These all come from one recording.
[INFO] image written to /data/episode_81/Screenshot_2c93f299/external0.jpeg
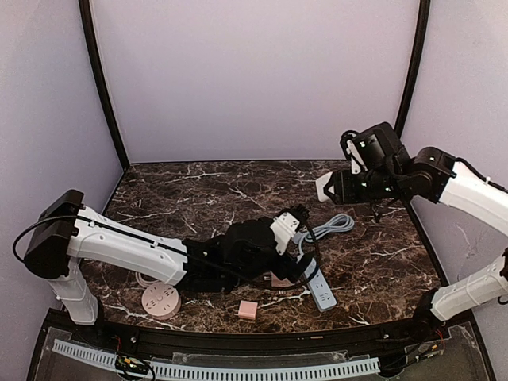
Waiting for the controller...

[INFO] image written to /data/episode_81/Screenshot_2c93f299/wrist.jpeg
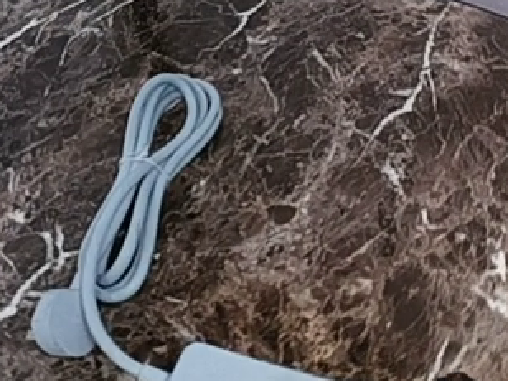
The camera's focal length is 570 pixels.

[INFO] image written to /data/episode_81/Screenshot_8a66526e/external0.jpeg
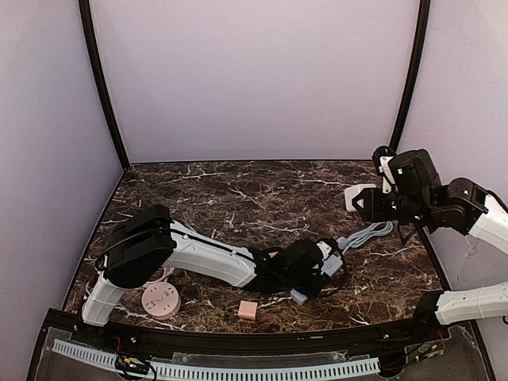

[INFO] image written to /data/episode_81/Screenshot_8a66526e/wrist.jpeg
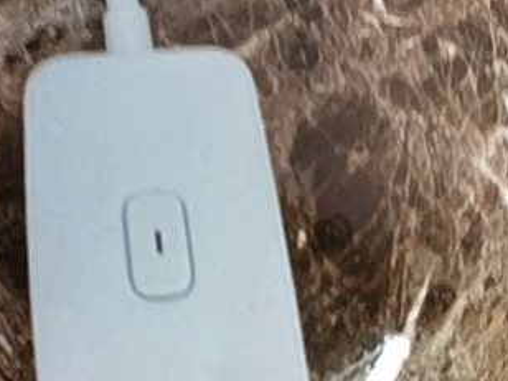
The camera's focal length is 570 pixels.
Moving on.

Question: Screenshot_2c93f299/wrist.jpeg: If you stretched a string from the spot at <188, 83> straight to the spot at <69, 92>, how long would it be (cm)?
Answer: 10.5 cm

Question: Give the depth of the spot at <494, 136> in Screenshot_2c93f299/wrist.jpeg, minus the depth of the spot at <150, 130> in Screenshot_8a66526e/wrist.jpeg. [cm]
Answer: 28.0 cm

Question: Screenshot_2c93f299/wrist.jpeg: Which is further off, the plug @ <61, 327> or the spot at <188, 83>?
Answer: the spot at <188, 83>

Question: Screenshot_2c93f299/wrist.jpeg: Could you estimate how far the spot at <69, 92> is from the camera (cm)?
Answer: 42.4 cm

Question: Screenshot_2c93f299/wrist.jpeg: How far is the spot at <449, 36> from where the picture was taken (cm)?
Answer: 45.4 cm

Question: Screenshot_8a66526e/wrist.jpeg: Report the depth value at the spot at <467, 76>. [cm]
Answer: 15.5 cm

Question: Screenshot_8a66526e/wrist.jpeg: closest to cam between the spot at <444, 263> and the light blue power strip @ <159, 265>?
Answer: the light blue power strip @ <159, 265>

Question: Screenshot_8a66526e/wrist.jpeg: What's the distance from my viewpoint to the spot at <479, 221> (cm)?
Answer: 14.0 cm

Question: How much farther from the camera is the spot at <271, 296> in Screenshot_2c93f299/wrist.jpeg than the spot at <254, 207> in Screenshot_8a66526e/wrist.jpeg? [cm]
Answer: 21.3 cm

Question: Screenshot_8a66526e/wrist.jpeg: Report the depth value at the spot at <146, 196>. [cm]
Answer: 9.4 cm

